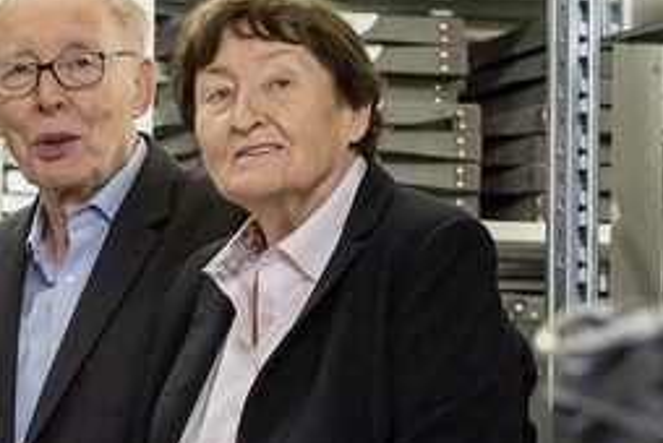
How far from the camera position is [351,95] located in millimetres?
3146

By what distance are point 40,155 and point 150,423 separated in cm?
47

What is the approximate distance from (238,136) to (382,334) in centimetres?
35

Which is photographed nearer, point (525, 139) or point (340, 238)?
point (340, 238)

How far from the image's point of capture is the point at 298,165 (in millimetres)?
3060

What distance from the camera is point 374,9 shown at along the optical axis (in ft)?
15.1

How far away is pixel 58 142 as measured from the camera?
3366 mm

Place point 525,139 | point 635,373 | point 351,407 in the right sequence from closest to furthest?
1. point 635,373
2. point 351,407
3. point 525,139

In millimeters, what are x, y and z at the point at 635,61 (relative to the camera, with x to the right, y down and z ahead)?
(403, -213, 3473)

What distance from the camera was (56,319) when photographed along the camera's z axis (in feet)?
10.8

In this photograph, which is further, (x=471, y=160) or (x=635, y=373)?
(x=471, y=160)

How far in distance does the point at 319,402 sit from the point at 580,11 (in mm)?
517

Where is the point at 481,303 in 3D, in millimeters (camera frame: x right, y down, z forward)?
(168, 92, 2903)

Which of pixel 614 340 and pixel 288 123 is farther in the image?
pixel 288 123

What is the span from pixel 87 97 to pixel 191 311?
39 centimetres

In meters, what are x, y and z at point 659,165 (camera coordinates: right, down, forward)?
(0.43, -0.07, 3.42)

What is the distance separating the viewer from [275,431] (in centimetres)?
290

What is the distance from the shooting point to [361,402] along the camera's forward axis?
2871 millimetres

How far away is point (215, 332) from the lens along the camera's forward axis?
10.1 feet

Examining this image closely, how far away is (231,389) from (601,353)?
6.40 ft

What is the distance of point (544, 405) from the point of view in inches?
126

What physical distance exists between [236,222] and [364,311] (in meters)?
0.45

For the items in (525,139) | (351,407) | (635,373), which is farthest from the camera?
(525,139)
